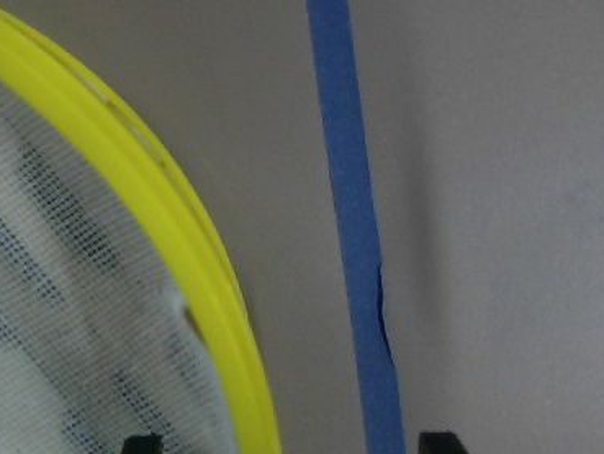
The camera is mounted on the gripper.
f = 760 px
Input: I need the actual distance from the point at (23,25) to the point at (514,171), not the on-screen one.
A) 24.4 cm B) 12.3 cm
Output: B
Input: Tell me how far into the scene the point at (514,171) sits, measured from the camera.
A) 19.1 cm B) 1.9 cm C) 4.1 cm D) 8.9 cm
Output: A
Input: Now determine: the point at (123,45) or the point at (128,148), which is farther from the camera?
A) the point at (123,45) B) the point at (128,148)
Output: A
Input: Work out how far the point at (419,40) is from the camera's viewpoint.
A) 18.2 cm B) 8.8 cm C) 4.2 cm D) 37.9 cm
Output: A
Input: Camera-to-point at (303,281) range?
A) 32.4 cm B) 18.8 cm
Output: B
